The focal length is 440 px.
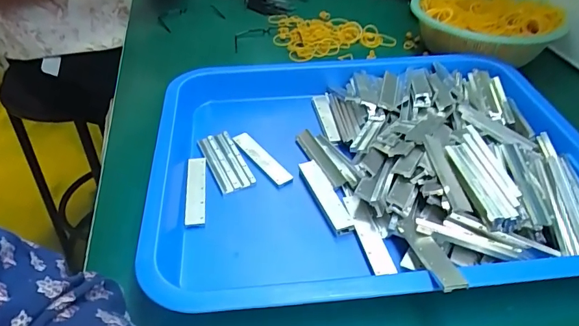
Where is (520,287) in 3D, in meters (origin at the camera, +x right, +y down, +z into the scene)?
(0.156, 0.084, 0.296)

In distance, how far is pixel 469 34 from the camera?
1.728ft

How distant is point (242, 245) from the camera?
34.4cm

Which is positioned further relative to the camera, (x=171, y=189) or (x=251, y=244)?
(x=171, y=189)

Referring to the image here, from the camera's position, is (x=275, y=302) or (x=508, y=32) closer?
(x=275, y=302)

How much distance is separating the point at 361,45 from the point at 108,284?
49.1cm

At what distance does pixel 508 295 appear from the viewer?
298 millimetres

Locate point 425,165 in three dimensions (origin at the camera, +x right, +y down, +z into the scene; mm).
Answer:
(112, 2, 361)

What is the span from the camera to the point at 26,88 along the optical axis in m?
0.860

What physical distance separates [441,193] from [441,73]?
0.205m

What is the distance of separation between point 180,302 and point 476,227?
22.1 centimetres

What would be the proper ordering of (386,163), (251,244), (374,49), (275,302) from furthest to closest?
1. (374,49)
2. (386,163)
3. (251,244)
4. (275,302)

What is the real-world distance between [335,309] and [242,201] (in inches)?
5.38

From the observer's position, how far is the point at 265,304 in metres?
0.277

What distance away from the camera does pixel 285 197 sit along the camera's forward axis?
15.00 inches

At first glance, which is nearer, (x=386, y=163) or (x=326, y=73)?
(x=386, y=163)

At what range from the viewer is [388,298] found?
0.283 meters

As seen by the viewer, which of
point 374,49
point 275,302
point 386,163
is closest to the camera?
point 275,302

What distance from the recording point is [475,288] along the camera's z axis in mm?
288

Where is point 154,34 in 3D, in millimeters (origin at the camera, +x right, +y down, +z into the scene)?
(-220, -209, 711)

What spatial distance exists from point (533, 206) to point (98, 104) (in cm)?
71.8

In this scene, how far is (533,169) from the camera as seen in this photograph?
36.0 cm

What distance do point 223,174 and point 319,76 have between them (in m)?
0.176
